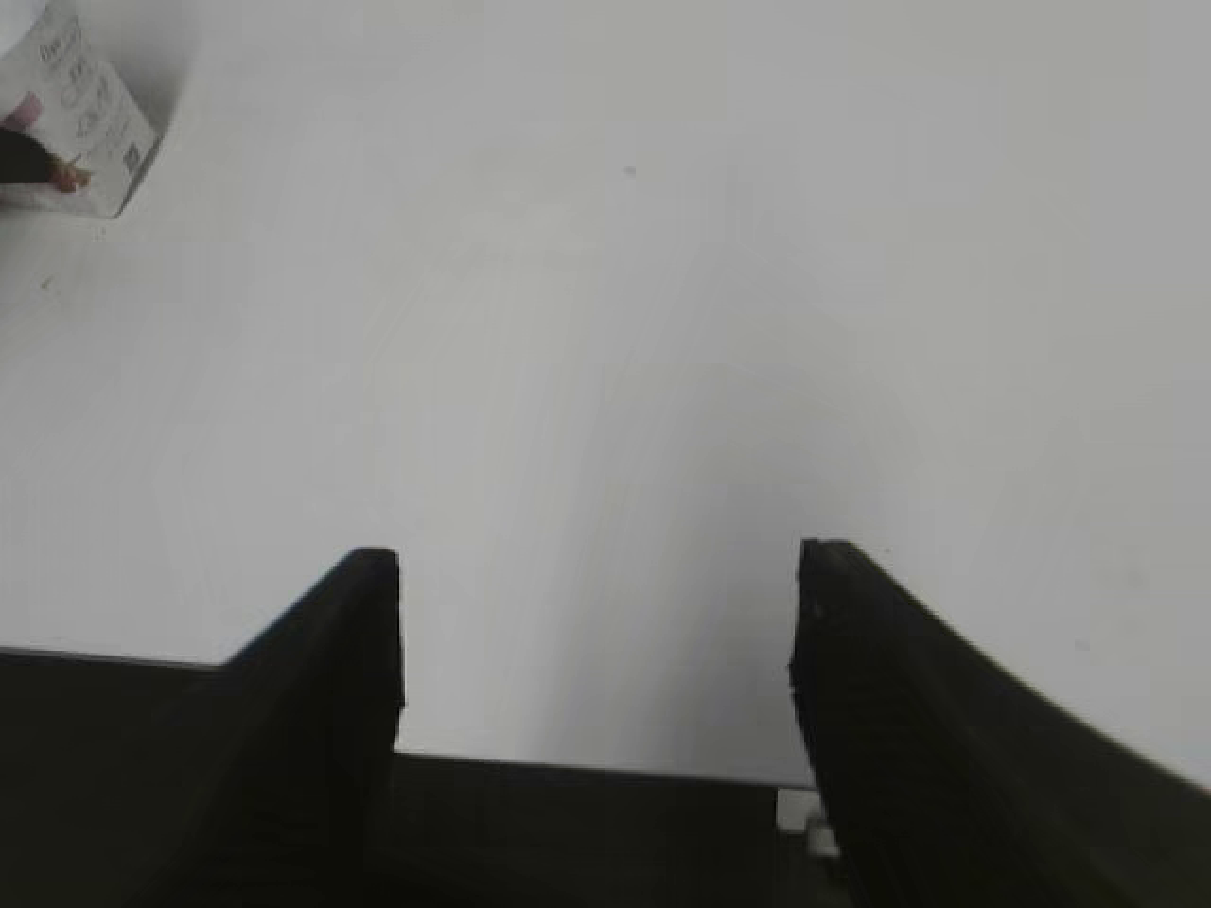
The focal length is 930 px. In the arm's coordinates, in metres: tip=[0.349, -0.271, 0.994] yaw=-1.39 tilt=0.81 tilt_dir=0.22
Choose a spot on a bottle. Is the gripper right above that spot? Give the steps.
Bottle: at (76, 106)
Where the gripper would land: (616, 727)
Error right in the image ≈ -0.213 m
Error up in the image ≈ 0.237 m
Image right, in the arm's axes = (cos(yaw), sin(yaw)) = (cos(-1.39), sin(-1.39)) = (0.180, -0.984)
Image up, in the arm's axes = (-sin(yaw), cos(yaw)) = (0.984, 0.180)
Move = error right × image right + error up × image up = -0.213 × (0.180, -0.984) + 0.237 × (0.984, 0.180) = (0.195, 0.252) m
New position = tip + move = (0.349, -0.271) + (0.195, 0.252) = (0.544, -0.019) m
Length of the move = √(0.195² + 0.252²) = 0.319 m
Lined up (within 0.02 m)? 0.319 ≥ 0.02, so no
